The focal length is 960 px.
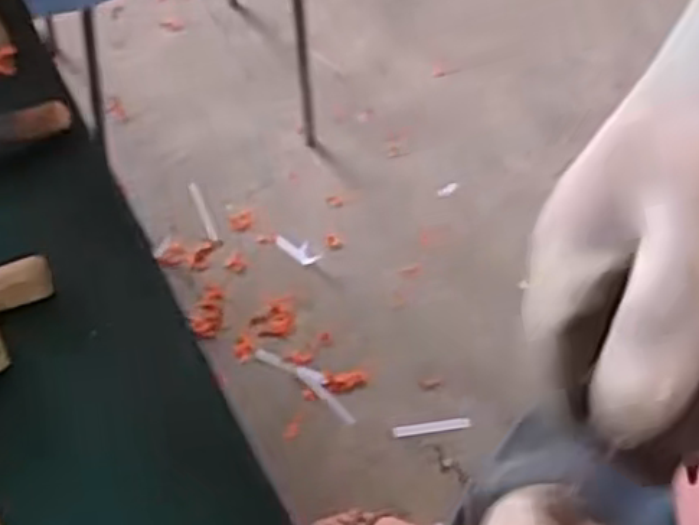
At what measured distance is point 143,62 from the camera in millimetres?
1682

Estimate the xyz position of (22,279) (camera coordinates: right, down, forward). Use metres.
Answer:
(-0.183, 0.009, 0.522)

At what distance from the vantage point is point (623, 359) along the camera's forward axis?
0.249 meters

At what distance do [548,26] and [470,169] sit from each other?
1.225 ft

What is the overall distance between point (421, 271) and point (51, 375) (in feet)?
3.309

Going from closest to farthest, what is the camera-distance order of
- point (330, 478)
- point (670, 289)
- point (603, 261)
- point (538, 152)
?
point (670, 289) → point (603, 261) → point (330, 478) → point (538, 152)

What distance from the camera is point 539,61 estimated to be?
69.26 inches

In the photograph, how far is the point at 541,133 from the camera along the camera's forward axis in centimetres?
166.2

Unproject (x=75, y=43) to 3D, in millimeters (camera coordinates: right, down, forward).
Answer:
(-487, -388, 1690)

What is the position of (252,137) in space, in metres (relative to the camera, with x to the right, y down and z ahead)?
(-0.176, -0.223, 1.733)

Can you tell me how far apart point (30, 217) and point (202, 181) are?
0.979 metres

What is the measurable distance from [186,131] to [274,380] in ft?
1.728

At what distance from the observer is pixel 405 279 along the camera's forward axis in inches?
58.48

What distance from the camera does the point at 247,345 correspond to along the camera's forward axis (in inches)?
55.02

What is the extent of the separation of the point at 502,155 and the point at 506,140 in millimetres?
35

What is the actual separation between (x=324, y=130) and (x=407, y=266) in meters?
0.293

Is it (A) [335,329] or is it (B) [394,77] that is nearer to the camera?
(A) [335,329]

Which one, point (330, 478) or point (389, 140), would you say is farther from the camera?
point (389, 140)

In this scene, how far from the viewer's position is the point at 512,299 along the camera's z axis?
1.483m

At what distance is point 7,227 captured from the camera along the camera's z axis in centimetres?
56.0

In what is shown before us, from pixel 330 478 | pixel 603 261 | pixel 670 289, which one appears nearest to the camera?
pixel 670 289

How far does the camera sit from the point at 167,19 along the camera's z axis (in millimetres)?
1712

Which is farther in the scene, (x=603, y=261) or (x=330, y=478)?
(x=330, y=478)
